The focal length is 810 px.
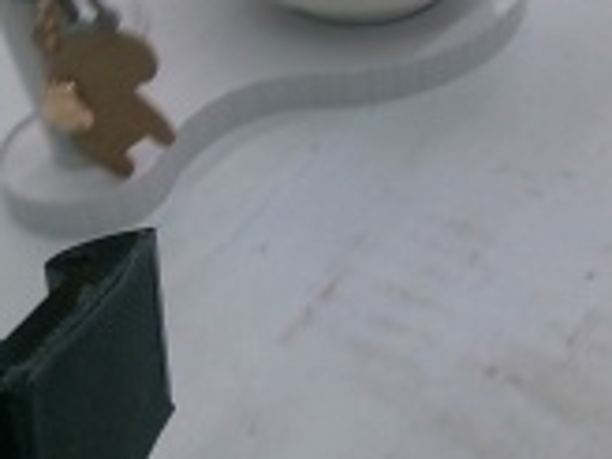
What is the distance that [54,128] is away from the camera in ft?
0.862

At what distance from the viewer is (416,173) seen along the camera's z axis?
276mm

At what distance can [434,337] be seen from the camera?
0.230m

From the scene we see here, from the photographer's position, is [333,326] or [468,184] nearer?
[333,326]

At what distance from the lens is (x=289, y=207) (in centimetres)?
27.1

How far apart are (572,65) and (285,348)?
16.8cm

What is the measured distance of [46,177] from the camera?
0.884 ft

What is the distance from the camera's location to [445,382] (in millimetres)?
219

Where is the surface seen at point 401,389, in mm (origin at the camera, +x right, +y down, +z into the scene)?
(26, 44, 219)

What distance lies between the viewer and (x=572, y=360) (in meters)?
0.220

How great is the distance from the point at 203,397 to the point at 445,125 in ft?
0.440

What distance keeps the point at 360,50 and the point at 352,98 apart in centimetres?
1.9

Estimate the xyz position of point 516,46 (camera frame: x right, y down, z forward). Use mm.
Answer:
(85, -73, 322)

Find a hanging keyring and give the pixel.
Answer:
(65,57)

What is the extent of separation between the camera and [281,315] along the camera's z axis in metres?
0.240

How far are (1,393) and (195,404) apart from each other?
0.154 meters

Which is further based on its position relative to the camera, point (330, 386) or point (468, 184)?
point (468, 184)

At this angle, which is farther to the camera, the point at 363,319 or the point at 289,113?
the point at 289,113
